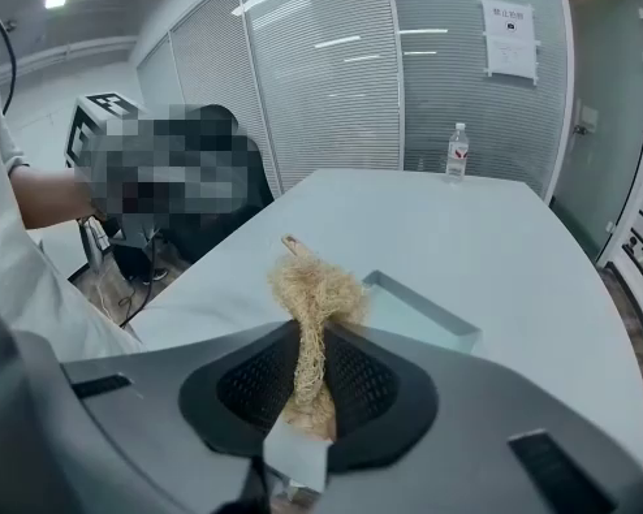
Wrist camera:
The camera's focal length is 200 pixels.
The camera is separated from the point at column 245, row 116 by 134.3 centimetres.
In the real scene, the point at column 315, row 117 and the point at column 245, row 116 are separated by 67.1 centimetres, point to point.
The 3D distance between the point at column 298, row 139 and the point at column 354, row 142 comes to 44.5 centimetres.
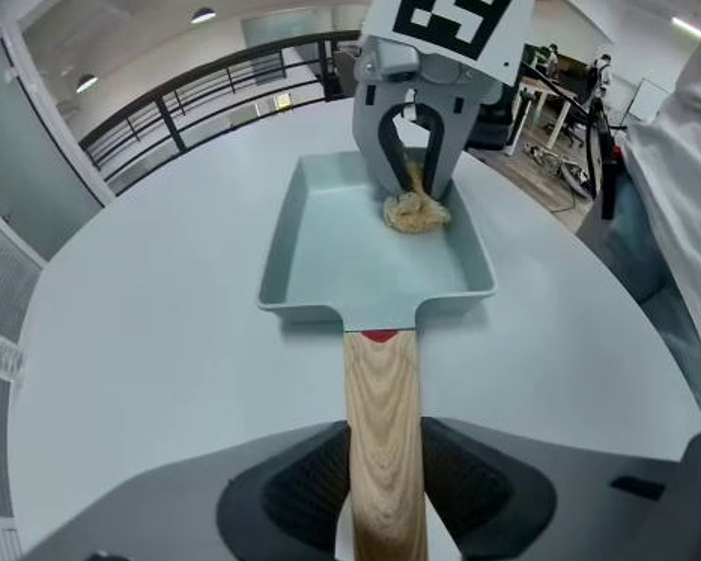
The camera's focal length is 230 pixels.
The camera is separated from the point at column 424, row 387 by 13.1 centimetres.
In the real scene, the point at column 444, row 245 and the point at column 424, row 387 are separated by 13.0 centimetres, point to point.
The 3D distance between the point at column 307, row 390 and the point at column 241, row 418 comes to 5.2 centimetres.
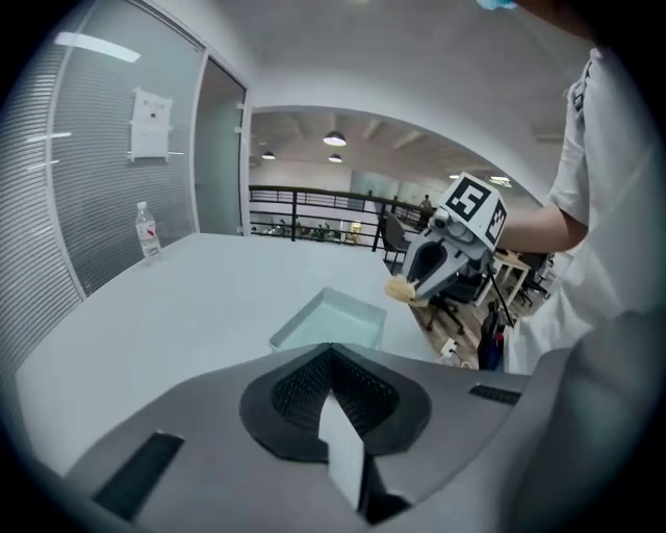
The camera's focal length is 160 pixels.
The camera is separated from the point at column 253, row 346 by 23.6 centimetres.
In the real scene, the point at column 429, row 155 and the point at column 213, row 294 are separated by 517.5 centimetres, point to point.
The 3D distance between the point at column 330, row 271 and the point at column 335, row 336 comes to 23.4 centimetres.
